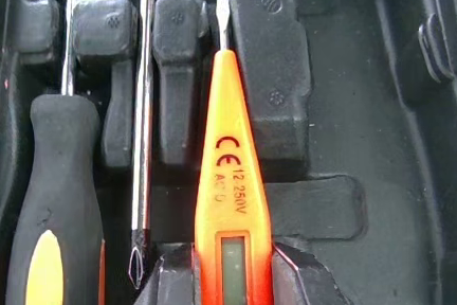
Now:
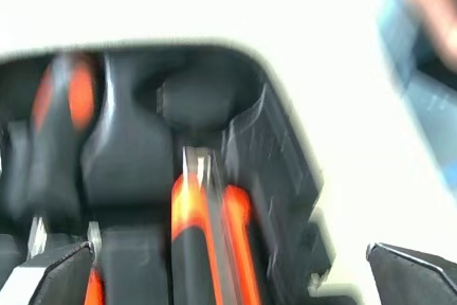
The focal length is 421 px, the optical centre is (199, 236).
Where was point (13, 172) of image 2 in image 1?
out of view
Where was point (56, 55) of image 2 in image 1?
out of view
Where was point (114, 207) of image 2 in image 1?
out of view
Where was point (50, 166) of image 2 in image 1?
out of view
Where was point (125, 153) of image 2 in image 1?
out of view
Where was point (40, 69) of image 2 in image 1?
out of view
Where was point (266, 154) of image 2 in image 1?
out of view
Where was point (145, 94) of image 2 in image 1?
out of view
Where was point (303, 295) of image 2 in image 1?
out of view
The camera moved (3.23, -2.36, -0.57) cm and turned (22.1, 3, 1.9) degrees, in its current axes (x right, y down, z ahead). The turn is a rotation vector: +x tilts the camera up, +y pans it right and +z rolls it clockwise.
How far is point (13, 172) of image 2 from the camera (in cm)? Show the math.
In image 1: out of view, so can't triangulate
Depth ≈ 17.2 cm
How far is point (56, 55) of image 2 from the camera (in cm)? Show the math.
In image 1: out of view, so can't triangulate
Depth ≈ 20.4 cm
